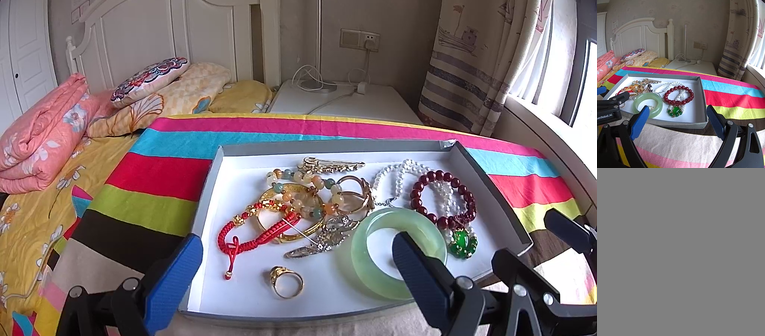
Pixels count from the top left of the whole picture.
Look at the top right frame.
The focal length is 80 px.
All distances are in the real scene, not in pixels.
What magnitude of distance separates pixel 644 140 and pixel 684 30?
3.573 ft

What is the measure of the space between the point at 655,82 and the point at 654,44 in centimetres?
96.5

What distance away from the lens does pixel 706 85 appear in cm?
28.0

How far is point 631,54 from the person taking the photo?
2.606ft

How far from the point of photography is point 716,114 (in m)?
0.085

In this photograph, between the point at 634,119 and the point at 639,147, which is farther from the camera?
the point at 639,147

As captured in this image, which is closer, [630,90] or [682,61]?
[630,90]

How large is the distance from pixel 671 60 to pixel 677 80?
2.754 ft

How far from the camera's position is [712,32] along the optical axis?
30.36 inches

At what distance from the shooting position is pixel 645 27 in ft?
2.831

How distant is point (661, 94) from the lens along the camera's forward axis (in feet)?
0.757

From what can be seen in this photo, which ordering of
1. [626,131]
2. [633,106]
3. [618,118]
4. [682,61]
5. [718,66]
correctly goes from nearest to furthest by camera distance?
1. [626,131]
2. [618,118]
3. [633,106]
4. [682,61]
5. [718,66]

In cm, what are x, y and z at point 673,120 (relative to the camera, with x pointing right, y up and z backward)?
(-1.7, -8.1, -16.3)

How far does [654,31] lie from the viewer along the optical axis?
88.3cm

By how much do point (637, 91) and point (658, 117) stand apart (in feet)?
0.387

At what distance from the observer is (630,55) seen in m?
0.784

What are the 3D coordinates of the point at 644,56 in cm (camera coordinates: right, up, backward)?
(-45.7, 35.2, -88.5)
